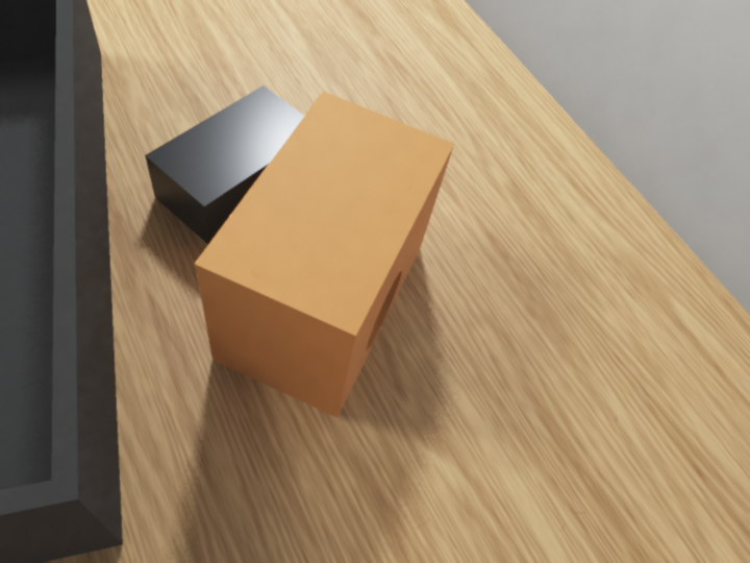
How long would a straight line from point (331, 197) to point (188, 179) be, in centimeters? 8.4 centimeters
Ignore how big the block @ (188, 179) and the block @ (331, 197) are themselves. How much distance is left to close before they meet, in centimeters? 1.5 centimeters
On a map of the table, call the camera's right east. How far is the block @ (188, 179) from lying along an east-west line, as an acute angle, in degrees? 49 deg
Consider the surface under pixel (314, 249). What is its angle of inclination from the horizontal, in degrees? 0 deg
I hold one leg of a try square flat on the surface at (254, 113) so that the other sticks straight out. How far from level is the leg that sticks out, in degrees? 90 deg
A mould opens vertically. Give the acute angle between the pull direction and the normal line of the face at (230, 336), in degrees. 90 deg
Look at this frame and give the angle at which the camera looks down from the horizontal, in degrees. 56 deg
